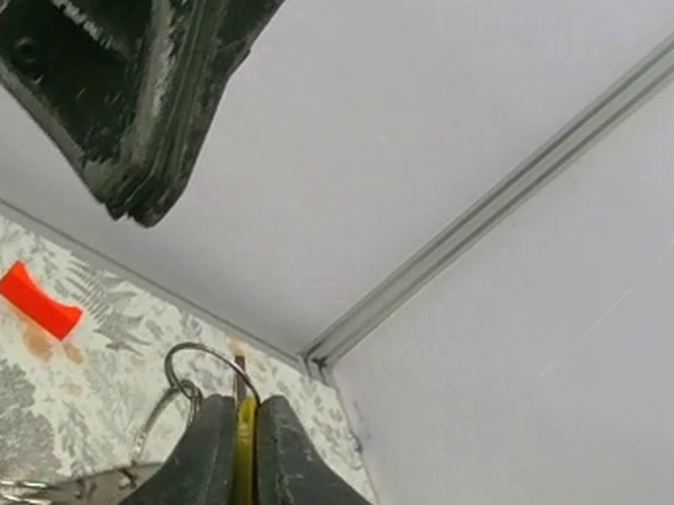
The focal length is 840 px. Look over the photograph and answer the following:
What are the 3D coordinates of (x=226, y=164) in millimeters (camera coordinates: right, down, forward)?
(-128, -100, 957)

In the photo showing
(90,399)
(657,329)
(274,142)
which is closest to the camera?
(90,399)

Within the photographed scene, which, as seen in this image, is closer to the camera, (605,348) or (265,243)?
(605,348)

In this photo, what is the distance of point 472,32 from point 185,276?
1.450 ft

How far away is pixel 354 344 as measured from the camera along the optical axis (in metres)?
1.17

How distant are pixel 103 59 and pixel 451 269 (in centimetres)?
95.0

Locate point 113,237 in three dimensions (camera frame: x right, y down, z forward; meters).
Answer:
(-0.265, -0.017, 0.974)

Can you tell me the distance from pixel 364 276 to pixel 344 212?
0.12 metres

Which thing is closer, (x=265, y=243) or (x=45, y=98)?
(x=45, y=98)

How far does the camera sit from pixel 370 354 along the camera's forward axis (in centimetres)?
115.1

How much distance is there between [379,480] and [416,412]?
96mm

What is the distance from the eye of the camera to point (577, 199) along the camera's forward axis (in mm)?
1035

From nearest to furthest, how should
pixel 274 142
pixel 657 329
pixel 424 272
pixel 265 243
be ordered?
pixel 657 329, pixel 274 142, pixel 265 243, pixel 424 272

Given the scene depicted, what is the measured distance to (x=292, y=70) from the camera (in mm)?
913

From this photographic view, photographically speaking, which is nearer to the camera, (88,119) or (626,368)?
(88,119)

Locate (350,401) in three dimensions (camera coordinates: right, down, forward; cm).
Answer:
(1.6, 20.1, 113.1)

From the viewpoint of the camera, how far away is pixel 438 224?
3.636 feet

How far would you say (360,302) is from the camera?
3.803 ft

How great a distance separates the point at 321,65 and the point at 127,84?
75.2 cm

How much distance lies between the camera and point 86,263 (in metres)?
0.86

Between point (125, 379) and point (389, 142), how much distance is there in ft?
1.41

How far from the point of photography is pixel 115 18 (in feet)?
0.67

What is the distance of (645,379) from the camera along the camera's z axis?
87.5 centimetres
